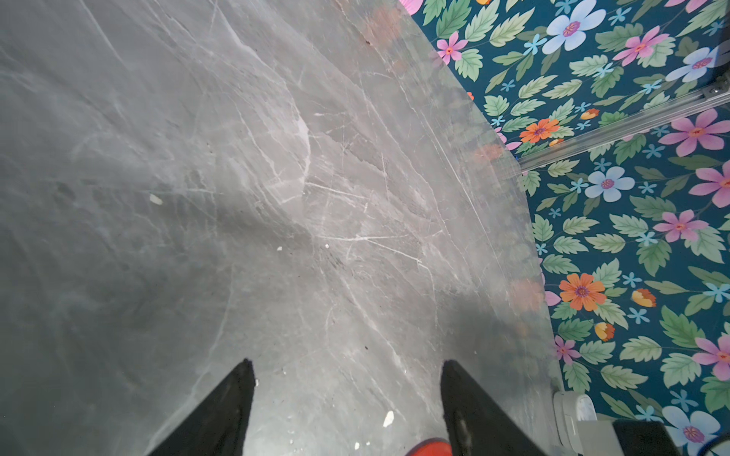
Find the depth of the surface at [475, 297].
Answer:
352 mm.
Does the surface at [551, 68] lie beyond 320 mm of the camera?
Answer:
Yes.
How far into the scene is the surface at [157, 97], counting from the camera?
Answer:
135 mm.
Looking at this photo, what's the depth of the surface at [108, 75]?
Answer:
122 mm.
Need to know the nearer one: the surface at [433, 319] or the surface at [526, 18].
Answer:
The surface at [433, 319].
